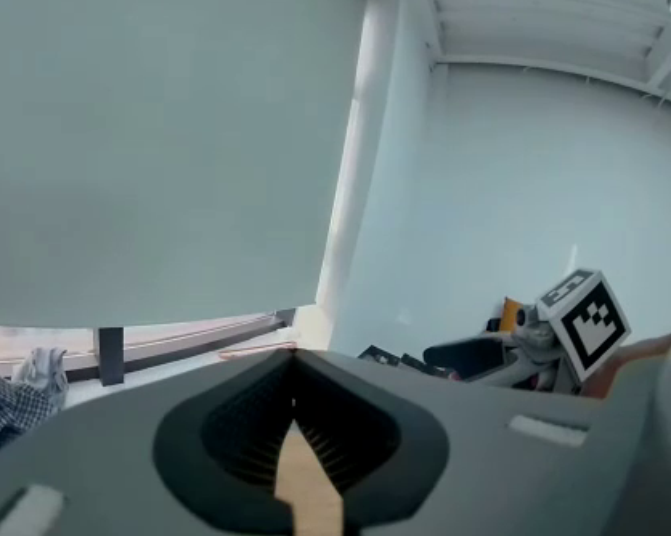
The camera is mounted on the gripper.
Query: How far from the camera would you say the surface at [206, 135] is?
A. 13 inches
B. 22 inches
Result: B
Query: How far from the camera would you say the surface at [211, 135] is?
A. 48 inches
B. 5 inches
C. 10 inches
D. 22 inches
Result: D
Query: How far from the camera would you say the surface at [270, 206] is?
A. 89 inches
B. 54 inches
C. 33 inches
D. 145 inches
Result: C
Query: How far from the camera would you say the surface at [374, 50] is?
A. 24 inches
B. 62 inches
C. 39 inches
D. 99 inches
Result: C
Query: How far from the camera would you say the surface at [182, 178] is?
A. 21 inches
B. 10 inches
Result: A
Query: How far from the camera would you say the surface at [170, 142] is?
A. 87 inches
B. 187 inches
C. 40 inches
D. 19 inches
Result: D
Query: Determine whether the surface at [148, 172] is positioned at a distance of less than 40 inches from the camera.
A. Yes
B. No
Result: A
